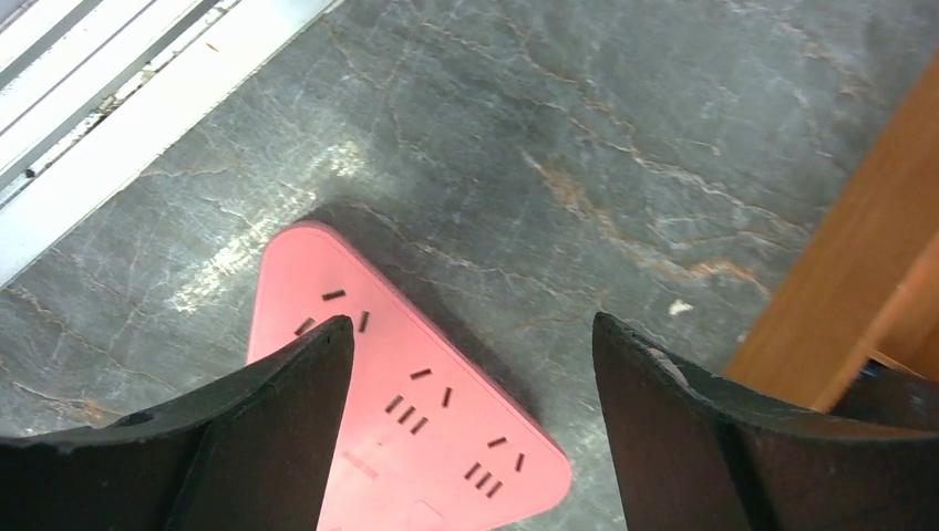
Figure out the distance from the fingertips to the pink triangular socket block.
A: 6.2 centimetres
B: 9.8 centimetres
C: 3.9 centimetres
A

